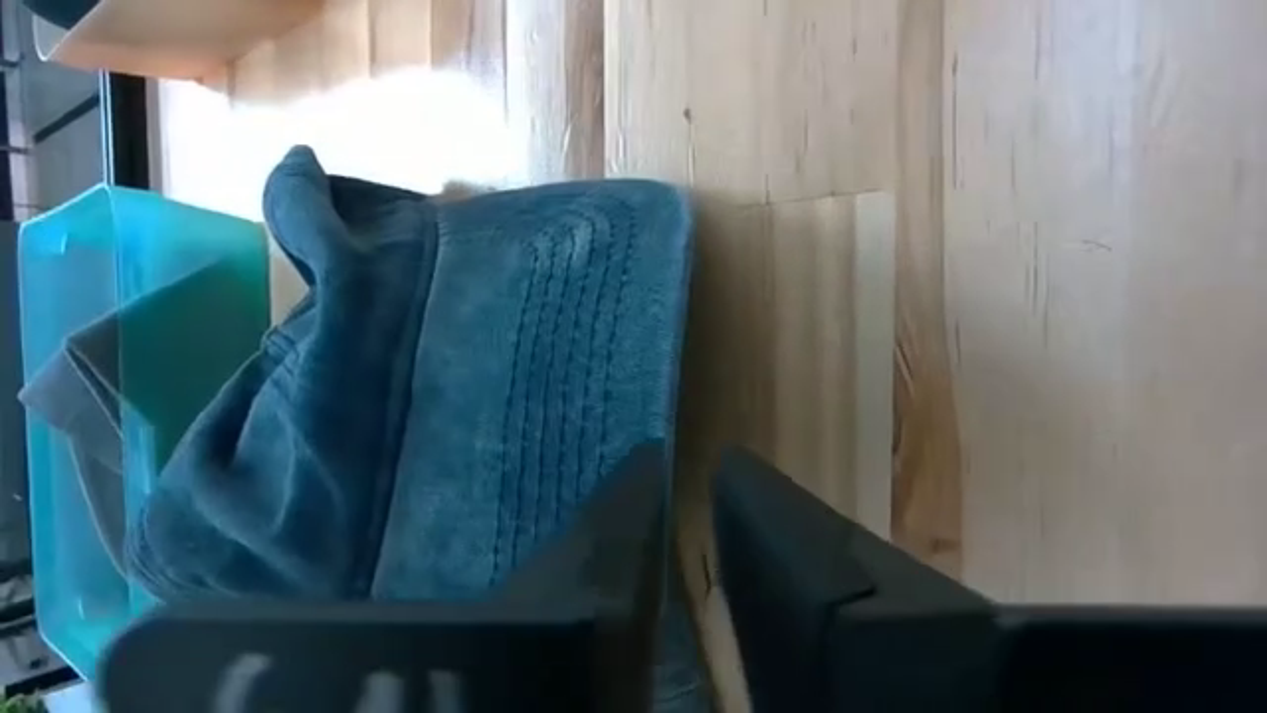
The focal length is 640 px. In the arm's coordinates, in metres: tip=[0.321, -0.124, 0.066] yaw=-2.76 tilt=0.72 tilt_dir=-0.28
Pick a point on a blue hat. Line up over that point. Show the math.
Blue hat: at (406, 442)
Going straight down, the gripper lands at: (825, 450)
Gap right in the picture: about -0.099 m
Gap up in the picture: about 0.002 m
Picture right, in the arm's axes = (cos(yaw), sin(yaw)) = (cos(-2.76), sin(-2.76)) = (-0.928, -0.372)
Picture up, in the arm's axes = (-sin(yaw), cos(yaw)) = (0.372, -0.928)
Move = gap right * picture right + gap up * picture up = -0.099 * (-0.928, -0.372) + 0.002 * (0.372, -0.928) = (0.093, 0.035) m
New position = tip + move = (0.321, -0.124) + (0.093, 0.035) = (0.414, -0.089) m
Length of the move = sqrt(0.093^2 + 0.035^2) = 0.099 m
Lined up before the move (within 0.02 m)? 0.099 >= 0.02, so no
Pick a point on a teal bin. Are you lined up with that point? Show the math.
Teal bin: at (143, 268)
Going straight down, the gripper lands at: (825, 450)
Gap right in the picture: about -0.304 m
Gap up in the picture: about 0.077 m
Picture right, in the arm's axes = (cos(yaw), sin(yaw)) = (cos(-2.76), sin(-2.76)) = (-0.928, -0.372)
Picture up, in the arm's axes = (-sin(yaw), cos(yaw)) = (0.372, -0.928)
Move = gap right * picture right + gap up * picture up = -0.304 * (-0.928, -0.372) + 0.077 * (0.372, -0.928) = (0.311, 0.042) m
New position = tip + move = (0.321, -0.124) + (0.311, 0.042) = (0.632, -0.082) m
Length of the move = sqrt(0.311^2 + 0.042^2) = 0.314 m
Lined up (within 0.02 m)? 0.314 >= 0.02, so no
